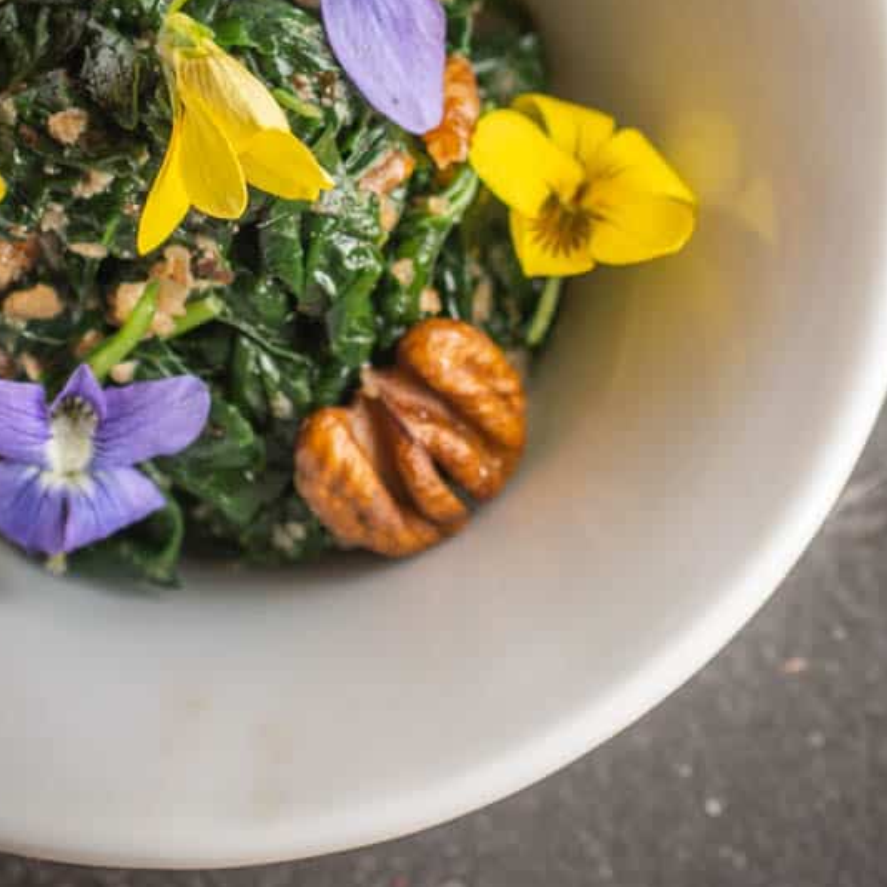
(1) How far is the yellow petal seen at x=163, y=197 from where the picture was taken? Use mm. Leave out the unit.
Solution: 212
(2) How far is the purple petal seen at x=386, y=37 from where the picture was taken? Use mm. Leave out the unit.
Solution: 229
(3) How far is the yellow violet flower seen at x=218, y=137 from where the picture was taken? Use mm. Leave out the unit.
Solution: 209
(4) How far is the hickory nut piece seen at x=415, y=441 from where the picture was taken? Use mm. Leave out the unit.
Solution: 241
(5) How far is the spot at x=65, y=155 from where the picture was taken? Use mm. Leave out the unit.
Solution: 225
